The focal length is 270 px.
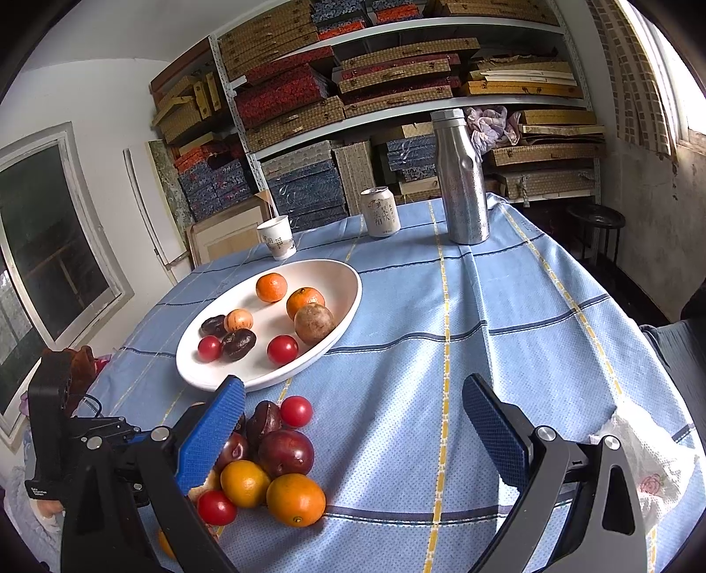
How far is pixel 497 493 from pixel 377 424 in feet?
0.340

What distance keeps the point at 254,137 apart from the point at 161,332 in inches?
46.72

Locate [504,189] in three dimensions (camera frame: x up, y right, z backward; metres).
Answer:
(0.540, 0.729, -1.103)

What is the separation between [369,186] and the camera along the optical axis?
131.9cm

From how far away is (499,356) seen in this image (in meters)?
0.209

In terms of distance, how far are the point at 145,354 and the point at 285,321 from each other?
32.1 centimetres

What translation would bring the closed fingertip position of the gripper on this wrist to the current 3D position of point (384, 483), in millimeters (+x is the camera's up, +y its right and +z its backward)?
(-85, 18, -20)

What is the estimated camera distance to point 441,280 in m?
0.330

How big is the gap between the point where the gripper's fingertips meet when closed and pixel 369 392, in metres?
0.103

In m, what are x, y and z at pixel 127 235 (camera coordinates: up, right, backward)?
(0.365, -1.281, -1.097)

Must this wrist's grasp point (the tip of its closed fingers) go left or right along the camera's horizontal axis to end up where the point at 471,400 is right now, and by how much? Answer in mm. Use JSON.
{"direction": "right", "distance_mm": 47}

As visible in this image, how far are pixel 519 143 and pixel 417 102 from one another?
0.514 meters

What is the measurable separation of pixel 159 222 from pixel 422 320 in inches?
67.22

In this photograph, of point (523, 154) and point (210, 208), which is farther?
point (210, 208)

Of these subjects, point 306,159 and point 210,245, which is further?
point 210,245

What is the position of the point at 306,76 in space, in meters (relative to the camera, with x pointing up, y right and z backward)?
(1.020, -0.219, -0.910)

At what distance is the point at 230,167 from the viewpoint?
1363 millimetres

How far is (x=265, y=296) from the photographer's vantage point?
0.375 metres

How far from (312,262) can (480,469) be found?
1.162 feet

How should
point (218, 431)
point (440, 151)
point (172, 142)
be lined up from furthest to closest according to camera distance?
point (172, 142)
point (440, 151)
point (218, 431)

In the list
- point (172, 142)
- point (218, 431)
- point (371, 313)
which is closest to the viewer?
point (218, 431)

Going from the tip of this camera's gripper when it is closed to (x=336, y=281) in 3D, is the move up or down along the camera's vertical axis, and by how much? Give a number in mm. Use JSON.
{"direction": "up", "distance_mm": 62}

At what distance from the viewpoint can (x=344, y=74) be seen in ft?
3.224

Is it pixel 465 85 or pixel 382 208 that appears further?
pixel 465 85

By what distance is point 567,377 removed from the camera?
0.160m

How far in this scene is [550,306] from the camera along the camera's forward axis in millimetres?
228

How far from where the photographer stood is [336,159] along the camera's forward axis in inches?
49.54
